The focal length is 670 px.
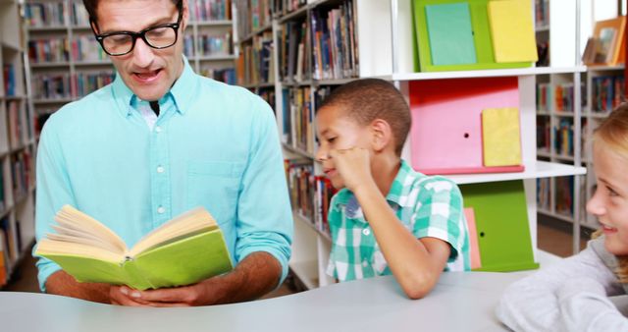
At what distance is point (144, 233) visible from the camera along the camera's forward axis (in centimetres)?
139

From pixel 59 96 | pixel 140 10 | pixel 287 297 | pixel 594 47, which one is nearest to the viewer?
pixel 287 297

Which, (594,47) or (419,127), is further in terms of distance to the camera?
(594,47)

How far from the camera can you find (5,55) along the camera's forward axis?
4.90 metres

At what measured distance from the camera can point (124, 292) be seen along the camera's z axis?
1052 mm

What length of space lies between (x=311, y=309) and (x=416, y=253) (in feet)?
0.80

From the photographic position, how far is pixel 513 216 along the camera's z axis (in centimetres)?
229

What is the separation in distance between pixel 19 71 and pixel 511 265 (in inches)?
162

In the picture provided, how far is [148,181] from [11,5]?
425 centimetres

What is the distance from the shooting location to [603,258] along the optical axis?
923 millimetres

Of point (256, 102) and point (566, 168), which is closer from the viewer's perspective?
point (256, 102)

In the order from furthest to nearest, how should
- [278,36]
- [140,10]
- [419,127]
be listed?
[278,36] > [419,127] > [140,10]

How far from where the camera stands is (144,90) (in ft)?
4.44

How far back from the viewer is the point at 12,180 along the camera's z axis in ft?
15.0

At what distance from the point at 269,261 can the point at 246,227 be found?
5.0 inches

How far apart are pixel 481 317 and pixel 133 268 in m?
0.48

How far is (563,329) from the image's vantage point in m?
0.78

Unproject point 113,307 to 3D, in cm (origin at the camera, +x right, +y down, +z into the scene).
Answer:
(-29, 20, 97)

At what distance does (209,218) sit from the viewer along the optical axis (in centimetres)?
90

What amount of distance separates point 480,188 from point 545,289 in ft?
4.72

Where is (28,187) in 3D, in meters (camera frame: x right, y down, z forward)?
(-2.22, 0.16, 5.22)

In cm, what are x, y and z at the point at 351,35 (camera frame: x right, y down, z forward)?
(14, -50, 256)

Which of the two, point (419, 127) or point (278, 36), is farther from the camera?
point (278, 36)
